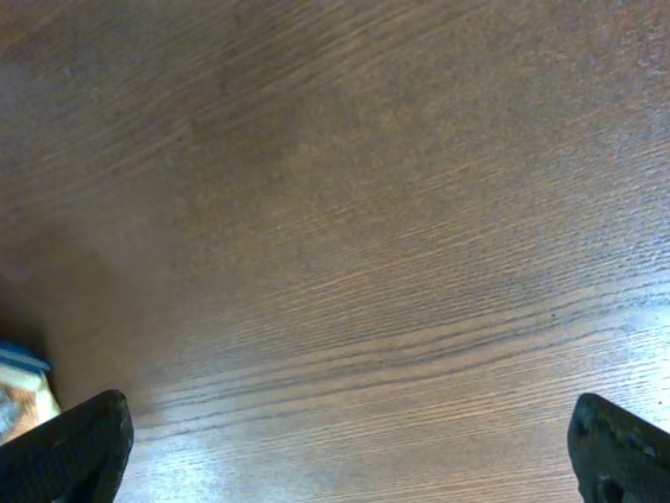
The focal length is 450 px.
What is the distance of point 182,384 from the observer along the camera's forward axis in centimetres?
30.3

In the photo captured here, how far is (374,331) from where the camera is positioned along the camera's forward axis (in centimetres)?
25.6

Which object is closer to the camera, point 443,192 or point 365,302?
point 443,192

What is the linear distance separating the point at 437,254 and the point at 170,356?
0.613ft

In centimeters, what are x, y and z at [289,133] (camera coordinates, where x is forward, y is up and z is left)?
(24.6, 6.4, 2.4)

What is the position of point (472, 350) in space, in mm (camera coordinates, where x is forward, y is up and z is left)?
(242, -53, -74)

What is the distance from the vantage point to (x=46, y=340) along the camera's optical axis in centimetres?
33.0

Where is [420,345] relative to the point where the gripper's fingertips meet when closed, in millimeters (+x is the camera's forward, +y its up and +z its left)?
(155, -18, -45)

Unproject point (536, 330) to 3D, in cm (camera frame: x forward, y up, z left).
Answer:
(23.1, -4.1, -10.4)

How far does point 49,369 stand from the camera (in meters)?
0.34

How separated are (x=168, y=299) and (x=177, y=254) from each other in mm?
32

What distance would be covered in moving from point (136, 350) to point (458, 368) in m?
0.21

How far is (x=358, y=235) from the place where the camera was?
9.73 inches

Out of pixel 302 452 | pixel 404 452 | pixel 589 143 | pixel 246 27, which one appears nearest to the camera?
pixel 589 143

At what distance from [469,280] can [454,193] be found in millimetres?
46

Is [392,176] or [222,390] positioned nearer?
[392,176]

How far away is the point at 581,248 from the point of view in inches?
8.52

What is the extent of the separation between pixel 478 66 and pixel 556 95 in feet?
0.13

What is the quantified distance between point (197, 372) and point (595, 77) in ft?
0.91

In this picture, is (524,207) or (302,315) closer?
(524,207)

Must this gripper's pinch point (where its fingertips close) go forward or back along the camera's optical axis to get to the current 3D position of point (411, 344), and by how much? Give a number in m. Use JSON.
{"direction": "forward", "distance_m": 0.157}

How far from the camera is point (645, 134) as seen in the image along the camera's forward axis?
19.9 cm

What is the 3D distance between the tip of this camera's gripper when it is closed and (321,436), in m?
0.20

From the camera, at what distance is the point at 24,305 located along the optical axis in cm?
32.9

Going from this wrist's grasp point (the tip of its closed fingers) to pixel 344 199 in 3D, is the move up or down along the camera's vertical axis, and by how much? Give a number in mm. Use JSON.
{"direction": "up", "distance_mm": 63}

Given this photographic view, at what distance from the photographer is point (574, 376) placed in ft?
0.75

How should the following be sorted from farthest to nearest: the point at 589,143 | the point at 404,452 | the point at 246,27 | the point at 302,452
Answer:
1. the point at 302,452
2. the point at 404,452
3. the point at 246,27
4. the point at 589,143
